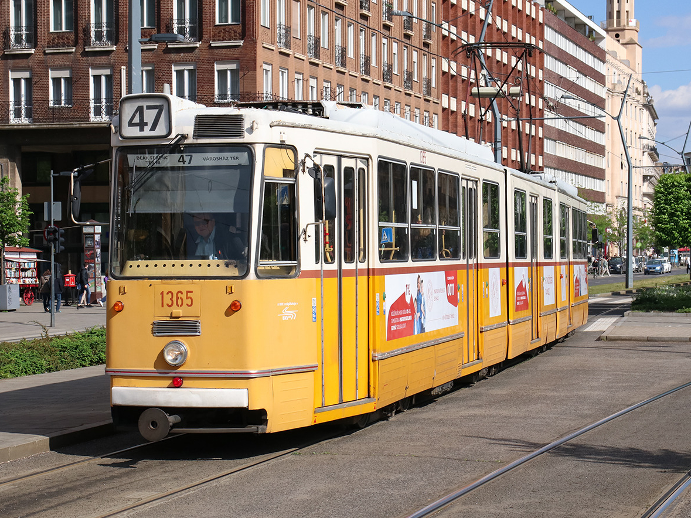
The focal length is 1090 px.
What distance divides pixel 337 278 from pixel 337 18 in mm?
44228

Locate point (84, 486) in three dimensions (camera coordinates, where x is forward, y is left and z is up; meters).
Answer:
(8.96, 2.16, -1.88)

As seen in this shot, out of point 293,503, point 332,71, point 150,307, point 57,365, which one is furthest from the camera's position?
point 332,71

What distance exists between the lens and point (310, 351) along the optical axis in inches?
409

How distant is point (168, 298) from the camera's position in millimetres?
10009

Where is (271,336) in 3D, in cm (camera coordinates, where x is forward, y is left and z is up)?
(997, 68, -71)

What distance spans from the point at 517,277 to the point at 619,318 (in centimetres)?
1781

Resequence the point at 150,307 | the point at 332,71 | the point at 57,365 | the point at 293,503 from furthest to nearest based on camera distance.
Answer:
1. the point at 332,71
2. the point at 57,365
3. the point at 150,307
4. the point at 293,503

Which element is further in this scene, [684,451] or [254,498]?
[684,451]

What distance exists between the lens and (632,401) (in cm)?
1429

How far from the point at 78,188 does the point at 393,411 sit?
4.72 m

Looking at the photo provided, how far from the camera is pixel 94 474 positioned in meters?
9.55

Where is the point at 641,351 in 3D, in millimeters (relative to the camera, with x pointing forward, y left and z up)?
(22658, -6158, -1920)

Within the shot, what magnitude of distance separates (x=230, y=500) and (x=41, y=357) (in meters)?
11.3

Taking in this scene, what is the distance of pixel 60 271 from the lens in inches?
1801

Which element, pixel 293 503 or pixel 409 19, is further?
pixel 409 19

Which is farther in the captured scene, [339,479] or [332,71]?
[332,71]

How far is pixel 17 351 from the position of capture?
1835 centimetres

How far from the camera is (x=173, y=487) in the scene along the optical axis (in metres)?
8.83

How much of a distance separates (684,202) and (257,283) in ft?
111

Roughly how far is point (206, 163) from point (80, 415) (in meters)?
4.28

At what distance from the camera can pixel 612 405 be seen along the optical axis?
548 inches

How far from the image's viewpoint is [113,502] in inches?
323
